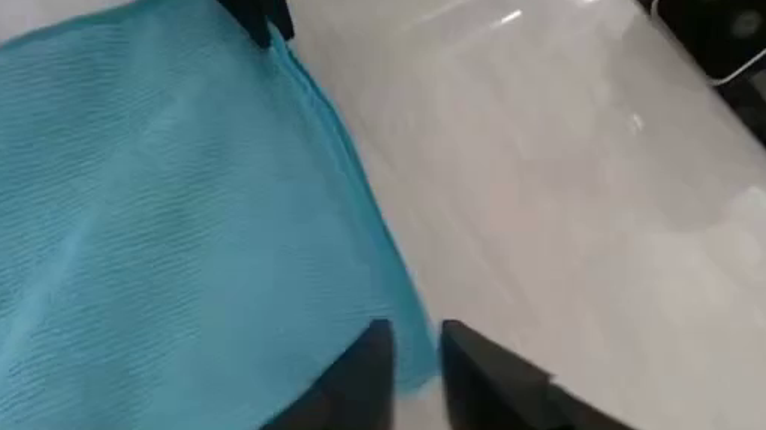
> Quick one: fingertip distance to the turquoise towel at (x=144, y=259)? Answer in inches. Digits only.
3.6
